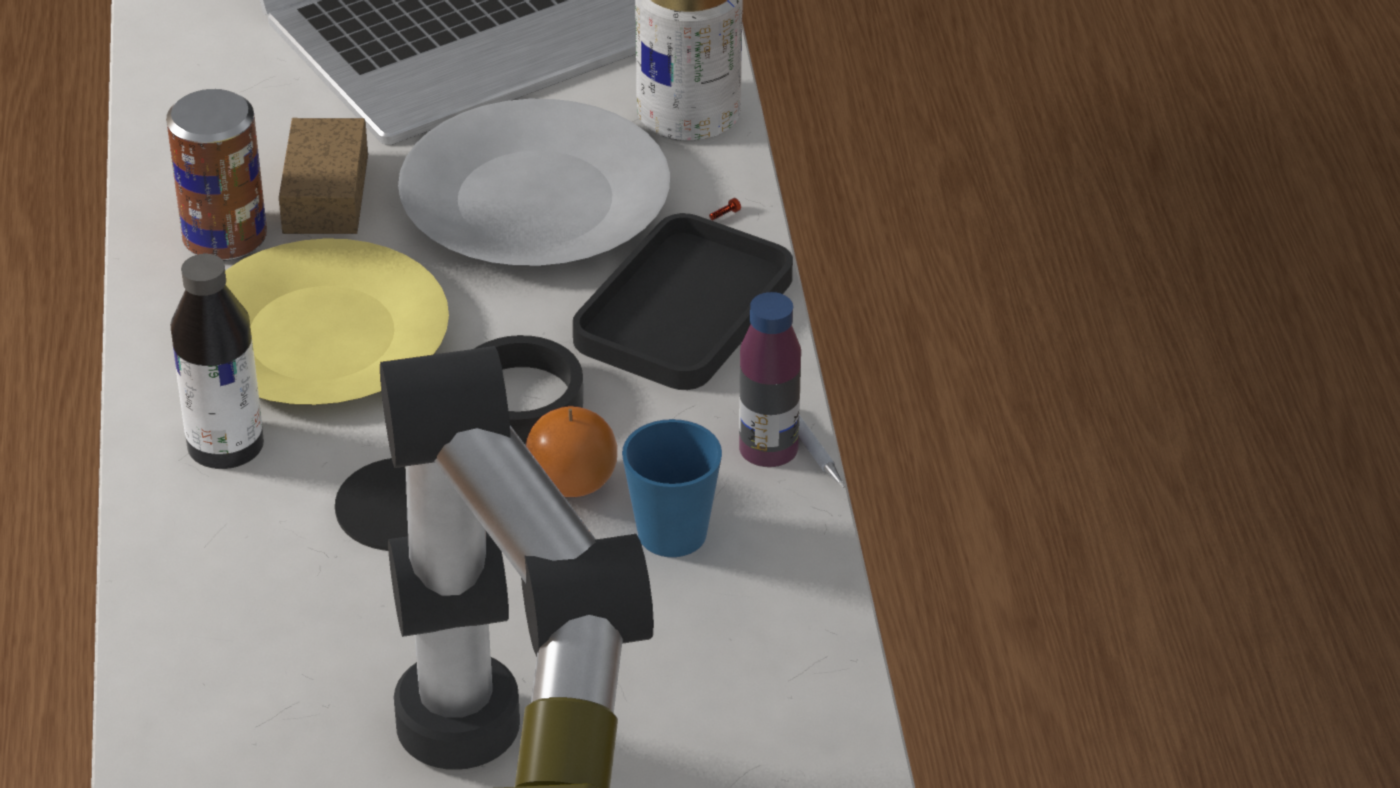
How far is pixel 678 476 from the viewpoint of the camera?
7.476ft

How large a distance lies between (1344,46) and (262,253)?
1931 mm

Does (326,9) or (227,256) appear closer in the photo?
(227,256)

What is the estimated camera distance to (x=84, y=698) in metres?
3.19

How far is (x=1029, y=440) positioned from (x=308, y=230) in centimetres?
116.5

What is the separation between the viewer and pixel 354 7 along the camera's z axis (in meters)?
2.74

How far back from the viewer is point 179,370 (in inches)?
89.88

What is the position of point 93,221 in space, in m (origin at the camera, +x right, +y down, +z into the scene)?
(-0.701, -0.199, 3.750)

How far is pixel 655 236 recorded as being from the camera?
2.50 m

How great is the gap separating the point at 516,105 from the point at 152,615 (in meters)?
0.60

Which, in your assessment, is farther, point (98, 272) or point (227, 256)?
point (98, 272)

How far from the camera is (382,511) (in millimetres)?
2292

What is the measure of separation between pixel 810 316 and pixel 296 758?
1586 millimetres

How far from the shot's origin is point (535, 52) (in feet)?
8.84

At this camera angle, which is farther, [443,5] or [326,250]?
[443,5]

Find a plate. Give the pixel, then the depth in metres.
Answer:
[534,182], 2.575 metres

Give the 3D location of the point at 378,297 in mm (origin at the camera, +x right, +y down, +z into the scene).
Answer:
(-245, -73, 2467)

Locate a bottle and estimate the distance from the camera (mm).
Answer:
[215, 368], 2267 mm

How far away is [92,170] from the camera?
12.540ft
